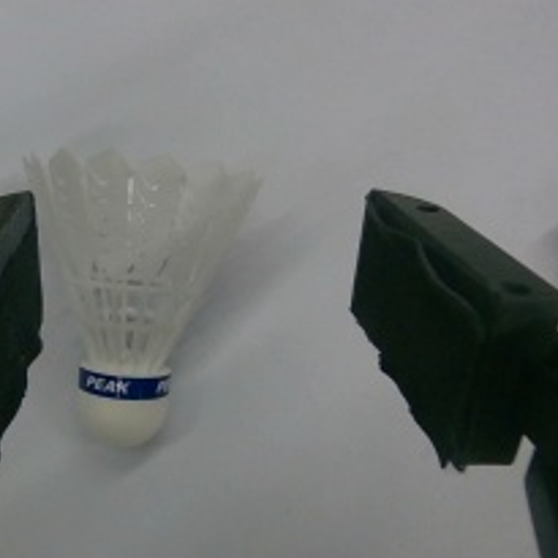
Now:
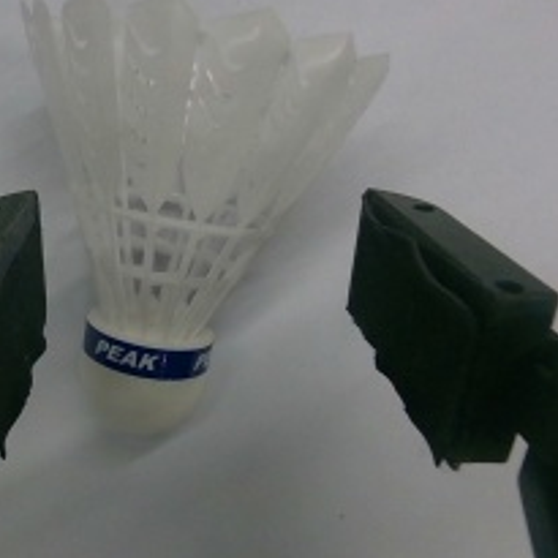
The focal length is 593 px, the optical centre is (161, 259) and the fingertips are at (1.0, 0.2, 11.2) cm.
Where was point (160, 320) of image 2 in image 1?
[130, 358]
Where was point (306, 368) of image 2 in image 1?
[250, 397]
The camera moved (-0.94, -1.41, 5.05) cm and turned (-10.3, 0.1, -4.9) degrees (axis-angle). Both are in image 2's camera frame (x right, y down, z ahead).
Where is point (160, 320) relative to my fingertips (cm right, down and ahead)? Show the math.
Same point in image 1: (130, 358)
Lens distortion: small
With the camera's turn undone = (130, 358) rotated by (10.3, -0.1, 4.9) degrees = (126, 248)
Parallax in y = 248 - 320 = -72 px
Pixels from centre = 248 - 259 = -11 px
Depth = (focal length * move down - pixels from centre * move ahead) / parallax = (593 * (-1.41) - (-11) * 5.05) / (-72) = (-836.13 - (-55.55)) / (-72) = -780.58 / (-72) = 10.8 cm
Right of the camera = (x - centre x) * depth / focal length = (160 - 161) * 10.8 / 593 = 0.0 cm
Down from the camera = (y - centre y) * depth / focal length = (320 - 259) * 10.8 / 593 = 1.1 cm
Offset = (right, down, depth) - fingertips = (0.0, 1.1, 10.8) - (1.0, 0.2, 11.2) = (-1.0, 0.9, -0.4) cm
Between the fingers? yes
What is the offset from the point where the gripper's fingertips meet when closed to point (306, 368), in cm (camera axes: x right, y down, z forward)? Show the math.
Same point in image 1: (250, 397)
Lens distortion: small
With the camera's turn undone = (250, 397) rotated by (10.3, -0.1, 4.9) degrees = (239, 295)
Parallax in y = 295 - 368 = -73 px
Pixels from centre = 295 - 259 = 36 px
Depth = (focal length * move down - pixels from centre * move ahead) / parallax = (593 * (-1.41) - 36 * 5.05) / (-73) = (-836.13 - 181.8) / (-73) = -1017.93 / (-73) = 13.9 cm
Right of the camera = (x - centre x) * depth / focal length = (306 - 161) * 13.9 / 593 = 3.4 cm
Down from the camera = (y - centre y) * depth / focal length = (368 - 259) * 13.9 / 593 = 2.6 cm
Offset = (right, down, depth) - fingertips = (3.4, 2.6, 13.9) - (1.0, 0.2, 11.2) = (2.4, 2.4, 2.7) cm
Between the fingers? no
